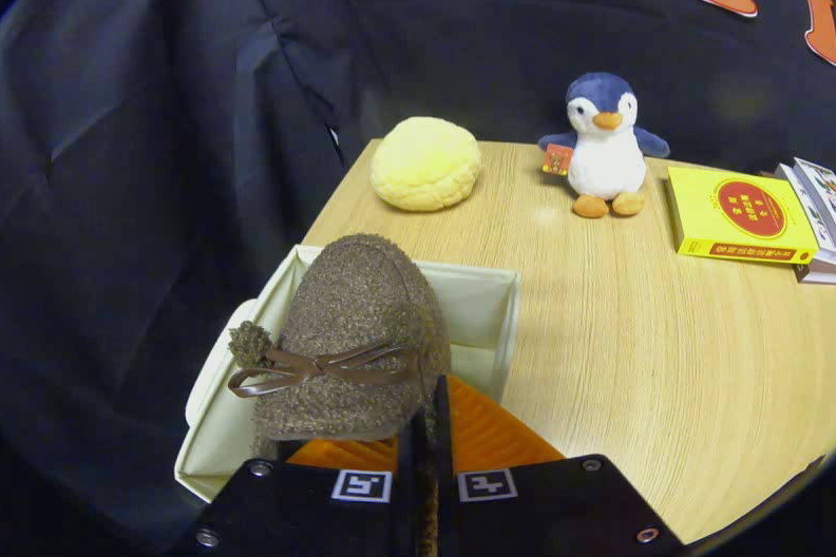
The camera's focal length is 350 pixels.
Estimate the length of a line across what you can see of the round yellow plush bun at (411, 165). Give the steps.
Real span ≈ 16.0 cm
Edges: (369, 165), (481, 165)
Span in pixels = 481 - 369 = 112 px
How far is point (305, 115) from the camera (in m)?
0.79
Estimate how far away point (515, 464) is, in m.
0.07
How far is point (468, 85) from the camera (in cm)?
67.7
